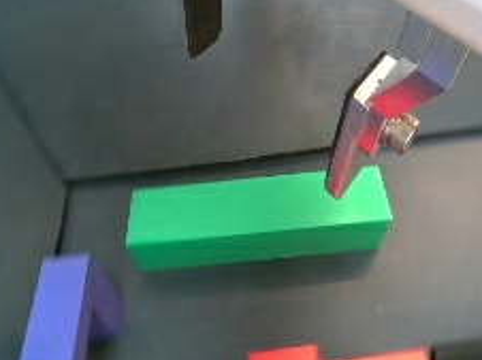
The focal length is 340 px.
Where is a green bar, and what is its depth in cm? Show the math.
Pixel: (278, 216)
Endpoints: (129, 231), (388, 207)
Span in pixels = sqrt((388 - 129)^2 + (231 - 207)^2) = 260 px
True span: about 19.7 cm
Depth = focal length * true span / span in pixels = 340 * 19.7 / 260 = 25.8 cm
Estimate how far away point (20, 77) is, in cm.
30.1
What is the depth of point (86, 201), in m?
0.311
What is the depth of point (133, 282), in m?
0.275
